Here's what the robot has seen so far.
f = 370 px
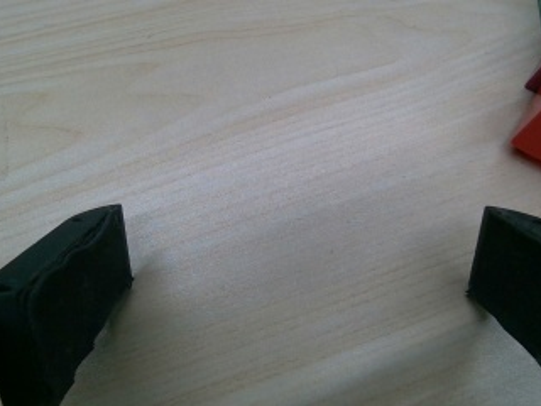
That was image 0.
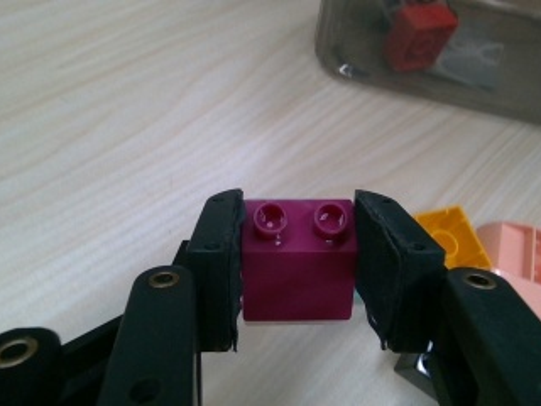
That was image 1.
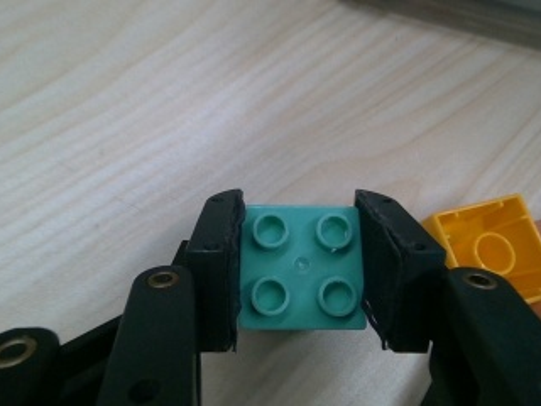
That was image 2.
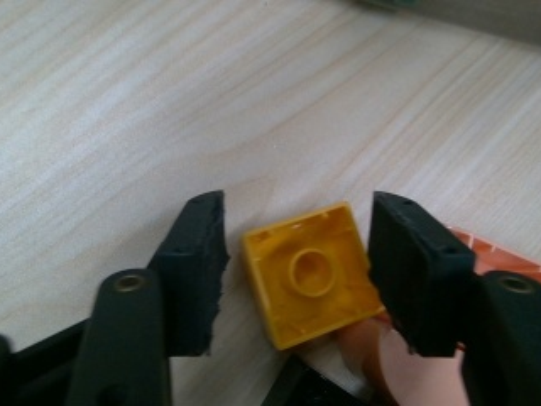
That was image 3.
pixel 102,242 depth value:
115 millimetres
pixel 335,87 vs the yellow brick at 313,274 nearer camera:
the yellow brick at 313,274
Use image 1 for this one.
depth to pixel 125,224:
174 millimetres
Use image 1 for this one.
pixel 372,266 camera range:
89 millimetres
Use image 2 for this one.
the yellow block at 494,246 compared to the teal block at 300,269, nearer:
the teal block
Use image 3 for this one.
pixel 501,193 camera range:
139 millimetres
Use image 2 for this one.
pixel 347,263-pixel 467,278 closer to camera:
pixel 467,278
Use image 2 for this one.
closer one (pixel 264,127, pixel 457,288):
pixel 457,288
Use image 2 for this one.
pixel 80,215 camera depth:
122 millimetres
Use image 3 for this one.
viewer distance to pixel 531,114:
147 millimetres
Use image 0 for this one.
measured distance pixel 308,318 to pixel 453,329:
37 millimetres
